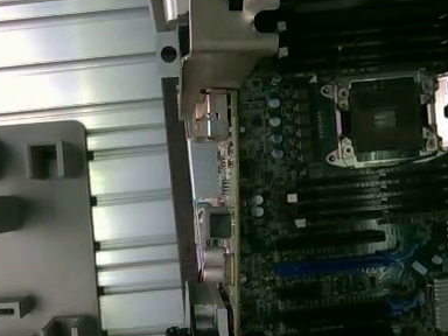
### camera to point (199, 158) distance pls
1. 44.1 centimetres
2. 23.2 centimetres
2

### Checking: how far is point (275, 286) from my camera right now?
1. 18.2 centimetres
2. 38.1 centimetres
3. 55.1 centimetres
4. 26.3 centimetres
2

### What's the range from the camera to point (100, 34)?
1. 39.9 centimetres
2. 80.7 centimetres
1

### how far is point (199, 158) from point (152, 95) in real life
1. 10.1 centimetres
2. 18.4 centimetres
2

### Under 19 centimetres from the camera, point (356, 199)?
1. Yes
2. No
2

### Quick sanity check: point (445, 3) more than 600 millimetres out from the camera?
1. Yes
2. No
2

